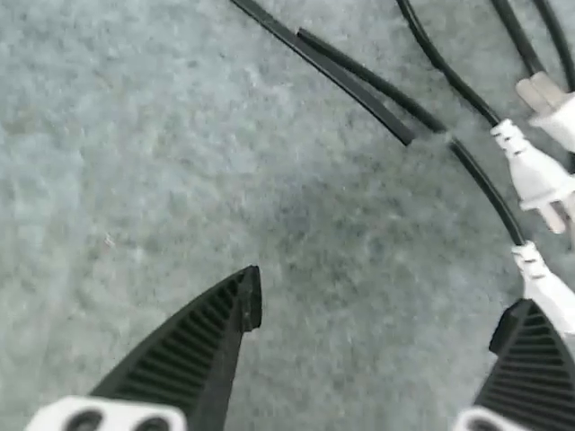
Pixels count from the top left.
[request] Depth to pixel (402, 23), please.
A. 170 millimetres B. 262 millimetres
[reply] A.
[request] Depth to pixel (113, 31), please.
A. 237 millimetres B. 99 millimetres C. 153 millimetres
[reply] C.
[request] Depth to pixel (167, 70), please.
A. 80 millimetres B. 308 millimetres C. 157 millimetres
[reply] C.
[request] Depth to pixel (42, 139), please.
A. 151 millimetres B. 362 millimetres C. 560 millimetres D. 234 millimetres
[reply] A.
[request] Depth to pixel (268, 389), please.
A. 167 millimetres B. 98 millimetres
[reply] A.
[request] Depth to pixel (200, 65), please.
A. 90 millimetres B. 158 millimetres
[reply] B.
